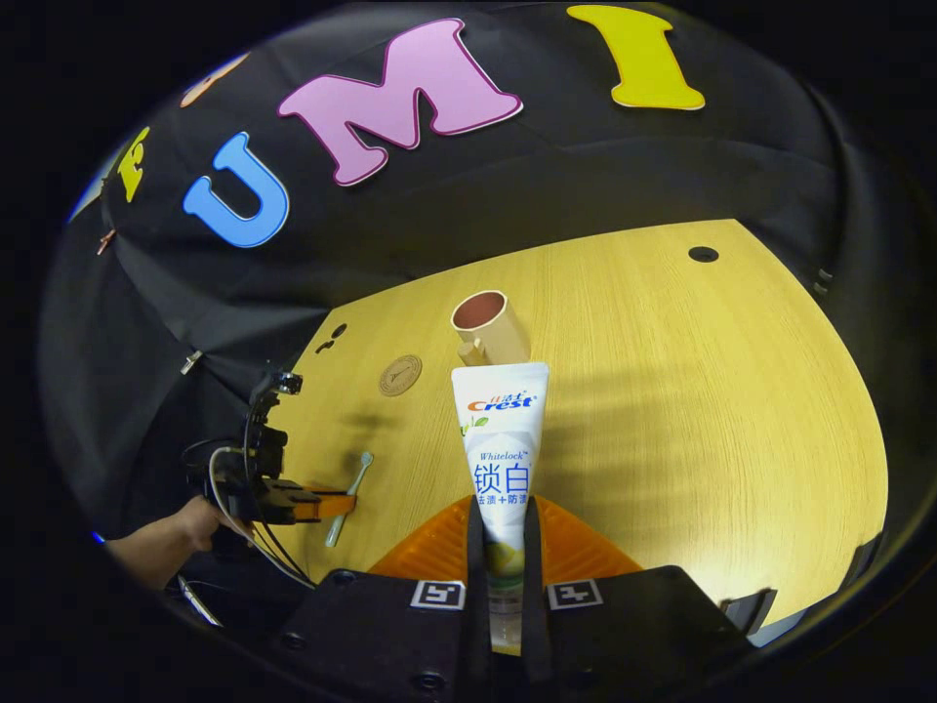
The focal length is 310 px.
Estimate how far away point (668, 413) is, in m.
0.298
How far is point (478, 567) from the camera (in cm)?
7.7
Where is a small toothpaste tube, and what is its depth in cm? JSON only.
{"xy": [501, 392], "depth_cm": 15.1}
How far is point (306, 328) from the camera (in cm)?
88.6
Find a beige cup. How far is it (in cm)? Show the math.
Position in the image: (492, 333)
Edge pixels: (460, 336), (519, 323)
Size in pixels = √((519 - 460)² + (336 - 323)²) = 60 px
Actual size ≈ 7.6 cm
Depth = focal length · actual size / size in pixels = 310 · 7.6 / 60 = 39.3 cm
